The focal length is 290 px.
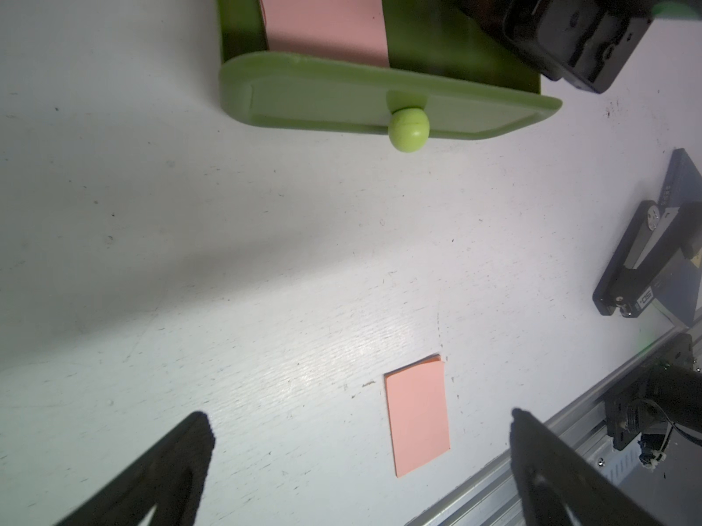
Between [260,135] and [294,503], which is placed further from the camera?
[294,503]

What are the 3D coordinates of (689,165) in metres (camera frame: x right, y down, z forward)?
(0.450, -0.122, 0.364)

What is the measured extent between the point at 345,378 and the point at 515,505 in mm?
230

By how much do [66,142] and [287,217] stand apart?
105 millimetres

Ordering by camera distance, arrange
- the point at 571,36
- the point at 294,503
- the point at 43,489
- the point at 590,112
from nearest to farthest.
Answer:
the point at 571,36 < the point at 43,489 < the point at 294,503 < the point at 590,112

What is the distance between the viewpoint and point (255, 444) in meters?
0.185

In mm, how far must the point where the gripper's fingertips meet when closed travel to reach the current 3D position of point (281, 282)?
108

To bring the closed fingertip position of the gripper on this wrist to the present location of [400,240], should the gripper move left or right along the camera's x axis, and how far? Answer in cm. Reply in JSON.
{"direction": "right", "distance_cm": 3.2}

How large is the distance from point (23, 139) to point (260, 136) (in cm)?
10.2

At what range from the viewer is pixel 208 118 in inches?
6.50

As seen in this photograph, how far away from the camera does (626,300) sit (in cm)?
28.8

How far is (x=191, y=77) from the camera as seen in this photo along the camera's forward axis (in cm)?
16.1

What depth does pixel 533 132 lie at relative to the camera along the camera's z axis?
261 millimetres

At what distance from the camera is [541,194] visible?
270 mm

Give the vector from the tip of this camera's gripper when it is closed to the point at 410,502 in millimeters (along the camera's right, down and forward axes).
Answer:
(42, 127, 136)

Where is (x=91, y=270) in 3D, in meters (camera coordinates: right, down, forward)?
(-0.126, 0.003, 0.151)

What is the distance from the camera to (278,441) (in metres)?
0.190

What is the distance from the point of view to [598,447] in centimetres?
32.9

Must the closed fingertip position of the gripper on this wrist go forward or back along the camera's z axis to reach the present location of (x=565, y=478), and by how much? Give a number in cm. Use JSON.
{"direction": "back", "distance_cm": 2.5}

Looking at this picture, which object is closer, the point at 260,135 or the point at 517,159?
the point at 260,135

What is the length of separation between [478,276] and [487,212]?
0.171 ft

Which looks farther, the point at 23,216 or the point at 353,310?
the point at 353,310

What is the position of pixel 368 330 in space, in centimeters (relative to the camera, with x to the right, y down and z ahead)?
(1.3, 4.5, 20.9)

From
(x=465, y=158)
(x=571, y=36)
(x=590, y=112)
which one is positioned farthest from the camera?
(x=590, y=112)

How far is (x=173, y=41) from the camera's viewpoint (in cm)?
15.7

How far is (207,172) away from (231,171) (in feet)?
0.039

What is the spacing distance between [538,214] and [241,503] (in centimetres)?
31.4
